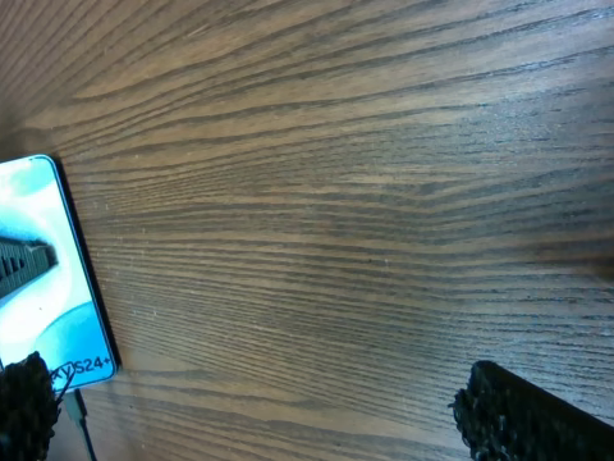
Q1. Give the depth of the point at (233, 222) relative to the camera.
A1. around 7.2 inches

Q2. Which of the point at (484, 145) and the point at (12, 224) is at the front, depth-wise?
A2. the point at (484, 145)

Q3. Could you tell me how far apart the point at (484, 145) and the point at (596, 140) really are?
A3. around 1.0 inches

Q4. I want to know how far the point at (596, 140) is from the camera.
A4. around 4.2 inches

Q5. Using depth, how far is the point at (232, 391) from the point at (12, 224)?
A5. around 7.4 inches

